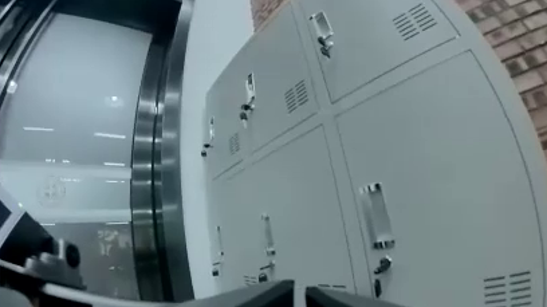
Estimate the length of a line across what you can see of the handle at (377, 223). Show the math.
Actual size ≈ 10.6 cm
Opposite edges: (369, 185), (383, 248)
Apparent size = √((383 - 369)² + (248 - 185)²) = 65 px
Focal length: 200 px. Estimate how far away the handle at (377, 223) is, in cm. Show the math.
Distance from the camera = focal length · actual size / apparent size = 200 · 10.6 / 65 = 32.6 cm
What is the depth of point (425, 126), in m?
0.27
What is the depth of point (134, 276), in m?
0.65
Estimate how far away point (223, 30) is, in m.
1.15
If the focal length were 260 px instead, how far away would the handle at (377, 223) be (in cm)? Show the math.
Distance from the camera = focal length · actual size / apparent size = 260 · 10.6 / 65 = 42.4 cm
